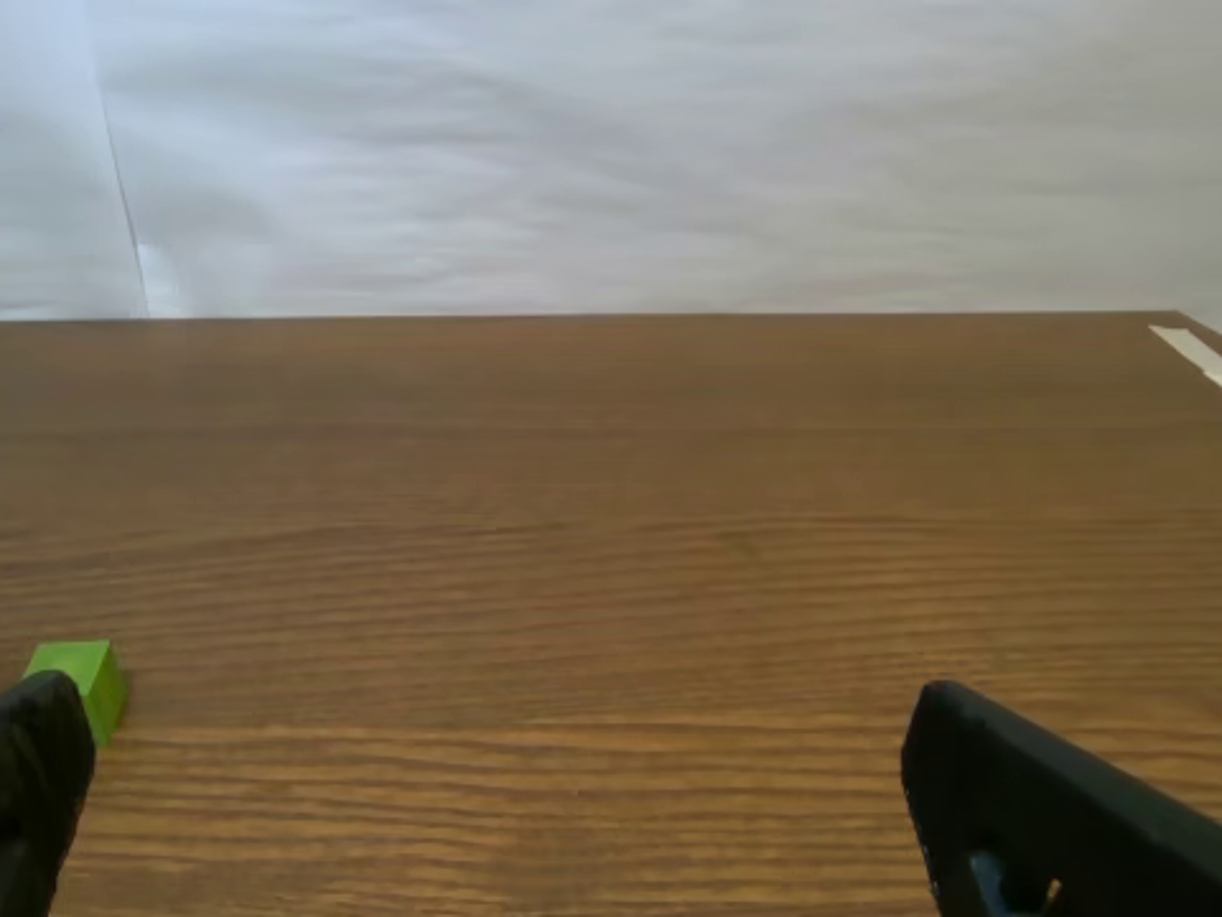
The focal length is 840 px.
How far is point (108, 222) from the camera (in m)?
0.584
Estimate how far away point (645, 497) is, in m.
0.433
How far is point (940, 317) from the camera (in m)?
0.633
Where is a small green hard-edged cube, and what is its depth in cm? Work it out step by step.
Pixel: (92, 666)
Edge pixels: (53, 642), (121, 711)
Span in pixels = sqrt((121 - 53)^2 + (711 - 642)^2) = 97 px
Real span ≈ 3.6 cm
Distance from the camera = focal length * real span / span in pixels = 840 * 3.6 / 97 = 31.2 cm
